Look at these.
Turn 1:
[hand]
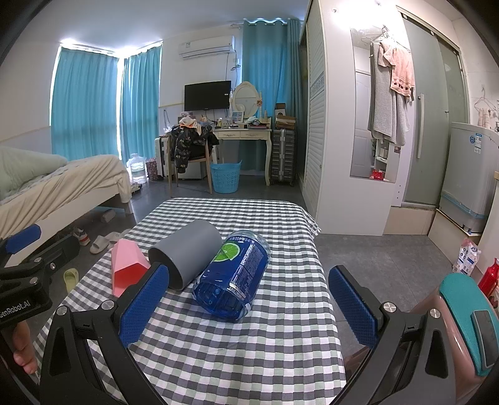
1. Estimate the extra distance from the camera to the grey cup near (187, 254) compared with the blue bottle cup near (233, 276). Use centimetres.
Approx. 4.2 cm.
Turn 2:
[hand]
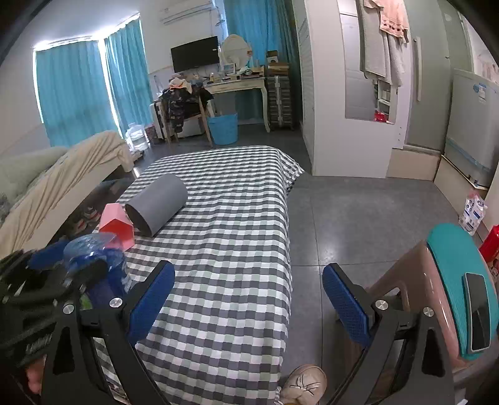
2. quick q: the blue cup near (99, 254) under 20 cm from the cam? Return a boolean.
True
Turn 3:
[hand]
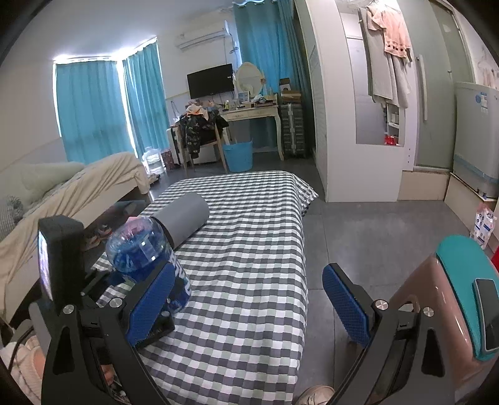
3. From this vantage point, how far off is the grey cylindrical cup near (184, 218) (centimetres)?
Approx. 30.9 cm.
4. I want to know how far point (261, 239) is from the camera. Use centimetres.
Approx. 30.5 cm.
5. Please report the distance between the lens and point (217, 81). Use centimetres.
Approx. 226.8 cm.
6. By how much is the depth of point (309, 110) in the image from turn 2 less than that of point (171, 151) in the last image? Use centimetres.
144.2 cm.
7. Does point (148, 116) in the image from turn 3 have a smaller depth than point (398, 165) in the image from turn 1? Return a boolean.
False
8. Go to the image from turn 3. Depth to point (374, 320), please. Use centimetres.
Approx. 5.9 cm.
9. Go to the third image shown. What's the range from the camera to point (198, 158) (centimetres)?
Approx. 265.4 cm.
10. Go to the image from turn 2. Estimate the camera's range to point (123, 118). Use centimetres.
Approx. 276.3 cm.
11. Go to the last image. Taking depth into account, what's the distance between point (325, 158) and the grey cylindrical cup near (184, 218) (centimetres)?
Approx. 117.2 cm.
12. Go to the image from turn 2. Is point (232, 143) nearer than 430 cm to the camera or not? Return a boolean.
True
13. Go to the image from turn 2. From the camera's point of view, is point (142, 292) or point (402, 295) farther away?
Point (402, 295).
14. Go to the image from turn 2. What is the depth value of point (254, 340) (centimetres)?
Approx. 15.5 cm.
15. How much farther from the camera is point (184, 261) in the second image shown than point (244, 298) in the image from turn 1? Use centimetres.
6.2 cm.
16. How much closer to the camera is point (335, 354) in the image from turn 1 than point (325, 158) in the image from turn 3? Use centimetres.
108.0 cm.
